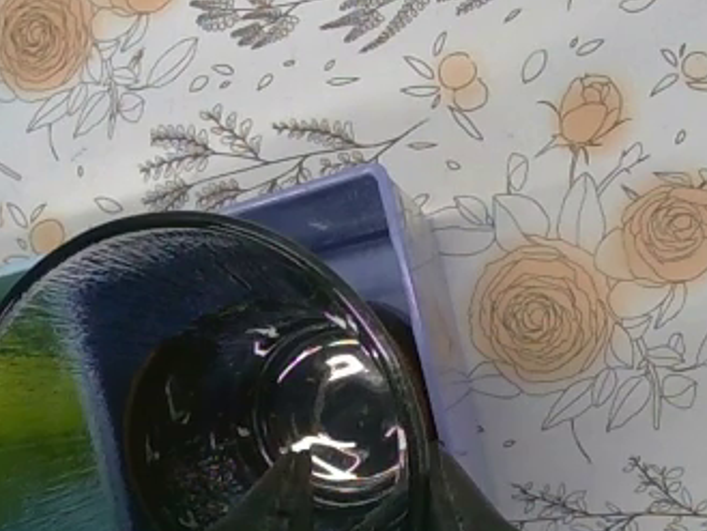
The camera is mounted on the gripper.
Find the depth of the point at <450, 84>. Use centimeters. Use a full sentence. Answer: The distance between the lens and the point at <450, 84> is 24.4 centimeters.
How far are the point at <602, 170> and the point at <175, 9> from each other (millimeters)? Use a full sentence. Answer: From the point at <602, 170> to the point at <175, 9> it is 138 millimeters.
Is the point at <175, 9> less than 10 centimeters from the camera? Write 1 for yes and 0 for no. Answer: 0
